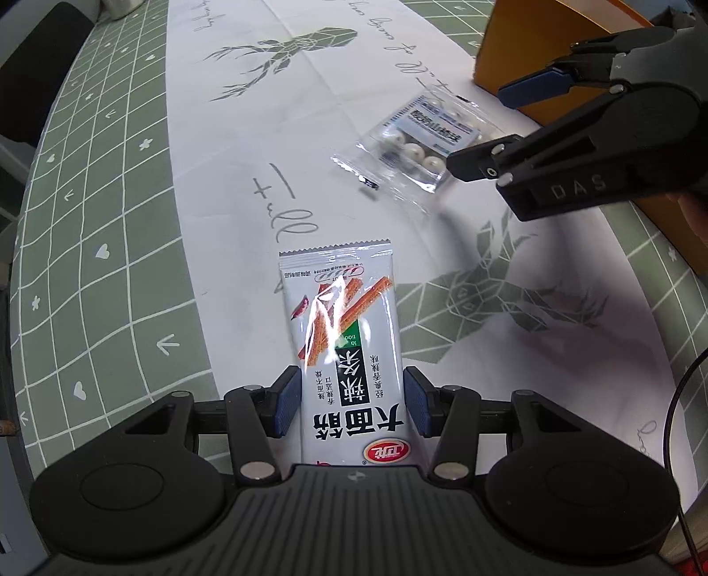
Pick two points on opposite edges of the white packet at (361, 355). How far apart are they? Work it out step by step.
Physical size ≈ 4.8 cm
Endpoints: (299, 362), (399, 351)
Size in pixels = √((399 - 299)² + (362 - 351)²) = 101 px
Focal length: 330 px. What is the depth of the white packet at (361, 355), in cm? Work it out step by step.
Depth = focal length · physical size / size in pixels = 330 · 4.8 / 101 = 15.7 cm
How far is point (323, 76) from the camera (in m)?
0.24
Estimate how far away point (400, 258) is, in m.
0.19
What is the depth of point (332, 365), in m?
0.15
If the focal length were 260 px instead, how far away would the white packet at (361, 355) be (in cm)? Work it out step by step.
Depth = focal length · physical size / size in pixels = 260 · 4.8 / 101 = 12.4 cm
